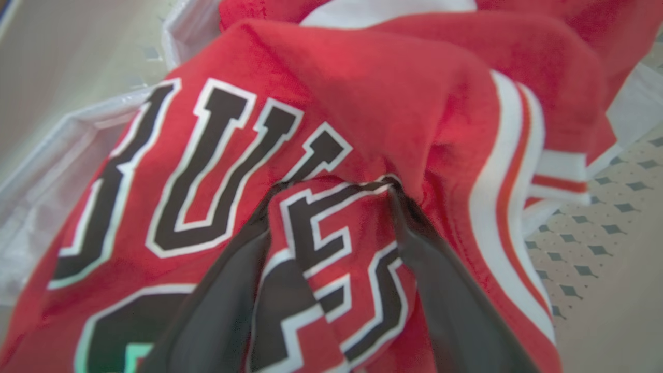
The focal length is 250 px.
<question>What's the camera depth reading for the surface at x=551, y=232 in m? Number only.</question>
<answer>0.131</answer>
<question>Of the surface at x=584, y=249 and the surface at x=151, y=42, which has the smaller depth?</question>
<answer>surface at x=584, y=249</answer>
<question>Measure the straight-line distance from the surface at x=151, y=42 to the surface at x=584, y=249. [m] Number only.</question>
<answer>0.320</answer>
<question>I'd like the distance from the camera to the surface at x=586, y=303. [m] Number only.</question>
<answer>0.105</answer>
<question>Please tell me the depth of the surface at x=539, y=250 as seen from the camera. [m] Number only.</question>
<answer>0.132</answer>
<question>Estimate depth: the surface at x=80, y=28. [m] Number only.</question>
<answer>0.189</answer>
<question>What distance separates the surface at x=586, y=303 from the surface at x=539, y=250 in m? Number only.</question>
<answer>0.033</answer>
